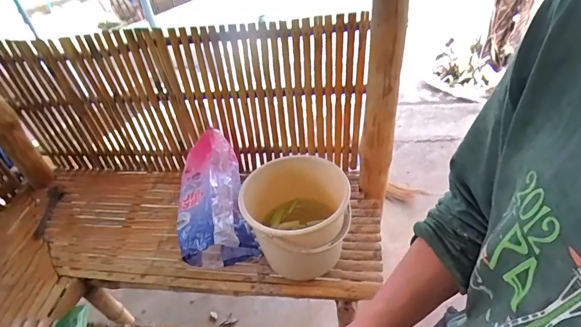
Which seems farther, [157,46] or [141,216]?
[141,216]

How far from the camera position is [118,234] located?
4.448 feet

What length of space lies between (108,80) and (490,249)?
1356 millimetres

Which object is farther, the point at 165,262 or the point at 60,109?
the point at 60,109

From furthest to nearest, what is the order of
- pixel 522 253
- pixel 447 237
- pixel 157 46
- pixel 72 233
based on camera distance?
pixel 72 233 > pixel 157 46 > pixel 447 237 > pixel 522 253

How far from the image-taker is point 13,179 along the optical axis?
1532mm

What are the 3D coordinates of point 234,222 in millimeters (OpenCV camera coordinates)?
(-179, 188, 1152)

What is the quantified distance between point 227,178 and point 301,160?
0.902ft

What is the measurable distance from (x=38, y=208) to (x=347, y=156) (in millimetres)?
1263

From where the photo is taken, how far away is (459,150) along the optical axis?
425mm

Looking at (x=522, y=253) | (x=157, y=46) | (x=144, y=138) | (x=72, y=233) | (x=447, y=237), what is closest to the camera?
(x=522, y=253)

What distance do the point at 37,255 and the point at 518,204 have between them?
59.70 inches

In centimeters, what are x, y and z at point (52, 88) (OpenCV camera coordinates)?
(-90.7, -28.4, 138.2)

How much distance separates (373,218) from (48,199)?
52.23 inches

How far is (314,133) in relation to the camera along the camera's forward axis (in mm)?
1419

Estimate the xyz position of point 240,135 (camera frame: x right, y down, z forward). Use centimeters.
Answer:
(-19.9, -11.3, 144.4)

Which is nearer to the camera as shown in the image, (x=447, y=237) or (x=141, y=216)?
(x=447, y=237)

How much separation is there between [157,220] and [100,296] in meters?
0.362

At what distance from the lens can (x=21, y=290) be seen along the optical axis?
1201 mm

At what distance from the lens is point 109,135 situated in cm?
151.5

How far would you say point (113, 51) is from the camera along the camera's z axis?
1.243 meters

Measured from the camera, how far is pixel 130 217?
141.8cm

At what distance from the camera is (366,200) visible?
53.42 inches
